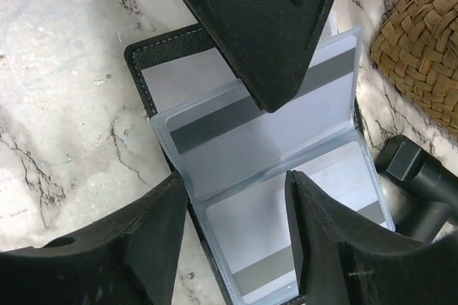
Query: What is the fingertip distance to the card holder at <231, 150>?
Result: The fingertips are 1.3 centimeters from the card holder at <231, 150>.
